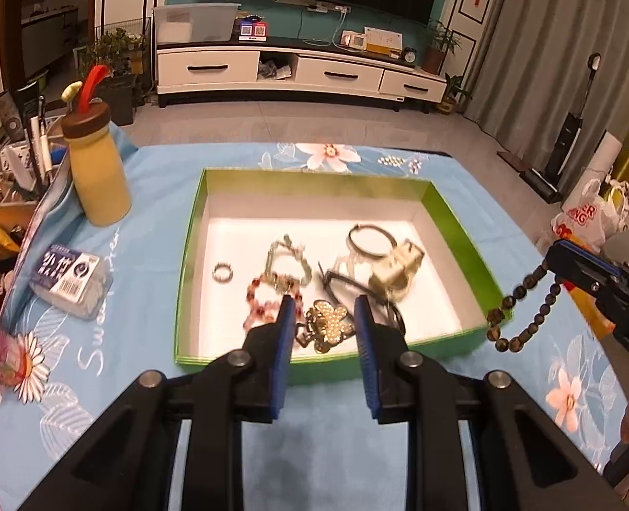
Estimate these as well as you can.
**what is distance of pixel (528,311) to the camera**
0.324 m.

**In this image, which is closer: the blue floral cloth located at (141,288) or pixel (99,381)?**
Should be pixel (99,381).

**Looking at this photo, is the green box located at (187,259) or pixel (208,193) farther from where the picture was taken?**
Pixel (208,193) is further.

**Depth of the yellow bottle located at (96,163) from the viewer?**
It's 0.248 m away.

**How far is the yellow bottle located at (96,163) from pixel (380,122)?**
It's about 1.849 m.

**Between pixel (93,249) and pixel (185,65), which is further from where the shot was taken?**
Farther: pixel (185,65)

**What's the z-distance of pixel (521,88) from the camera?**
Around 1.674 m.

